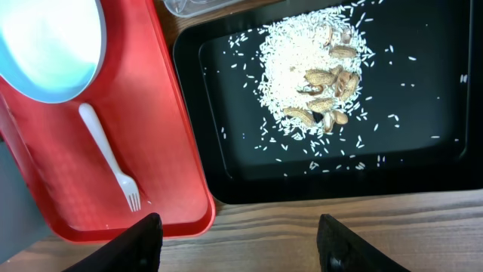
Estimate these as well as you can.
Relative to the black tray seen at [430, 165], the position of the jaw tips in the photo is lower.
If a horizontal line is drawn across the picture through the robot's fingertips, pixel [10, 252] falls below it.
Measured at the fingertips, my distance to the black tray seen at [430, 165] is 24 centimetres.
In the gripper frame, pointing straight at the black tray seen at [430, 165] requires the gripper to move down.
